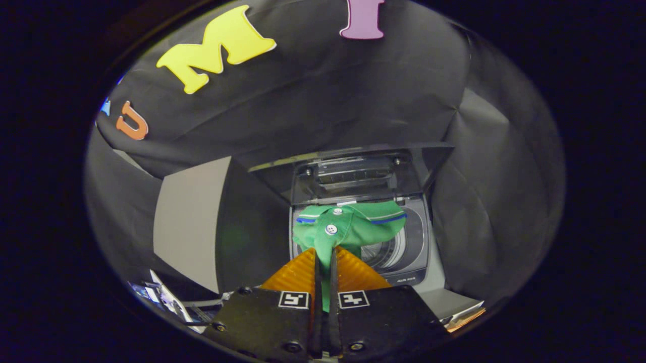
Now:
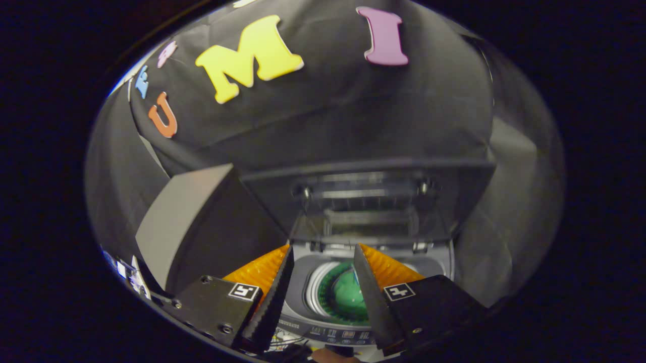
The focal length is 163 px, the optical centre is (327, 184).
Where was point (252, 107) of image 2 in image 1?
[224, 91]
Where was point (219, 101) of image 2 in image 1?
[188, 92]
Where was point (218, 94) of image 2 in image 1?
[187, 86]
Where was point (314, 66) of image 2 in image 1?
[286, 46]
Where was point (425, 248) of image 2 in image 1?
[403, 200]
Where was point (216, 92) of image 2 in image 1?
[184, 84]
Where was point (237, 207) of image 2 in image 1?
[245, 191]
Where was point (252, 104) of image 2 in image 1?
[224, 88]
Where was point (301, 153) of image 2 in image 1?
[279, 122]
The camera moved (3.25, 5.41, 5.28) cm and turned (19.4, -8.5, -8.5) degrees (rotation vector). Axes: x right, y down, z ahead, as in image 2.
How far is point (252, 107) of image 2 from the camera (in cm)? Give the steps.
Match in image 1: (224, 91)
Lens distortion: too large to triangulate
Estimated depth ≈ 45.5 cm
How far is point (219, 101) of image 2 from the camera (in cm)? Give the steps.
Match in image 1: (188, 92)
Lens distortion: too large to triangulate
Estimated depth ≈ 40.8 cm
